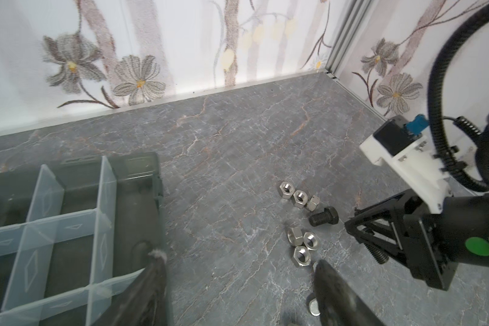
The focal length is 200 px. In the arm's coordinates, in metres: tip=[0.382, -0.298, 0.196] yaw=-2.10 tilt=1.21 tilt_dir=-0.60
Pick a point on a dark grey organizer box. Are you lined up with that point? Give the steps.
Dark grey organizer box: at (57, 231)
Where the gripper would land, going straight down: (210, 313)
Offset right in the picture ~ -0.178 m
Offset up in the picture ~ 0.064 m
Picture right, in the arm's axes = (cos(yaw), sin(yaw)) = (cos(-2.10), sin(-2.10)) = (-0.505, -0.863)
Picture up, in the arm's axes = (-sin(yaw), cos(yaw)) = (0.863, -0.505)
Move = offset right * picture right + offset up * picture up = -0.178 * (-0.505, -0.863) + 0.064 * (0.863, -0.505) = (0.145, 0.121) m
Target = tip + move = (0.382, -0.298) + (0.145, 0.121) = (0.527, -0.177) m
Length of the move = sqrt(0.145**2 + 0.121**2) = 0.189 m
Lined up (within 0.02 m)? 0.189 >= 0.02, so no
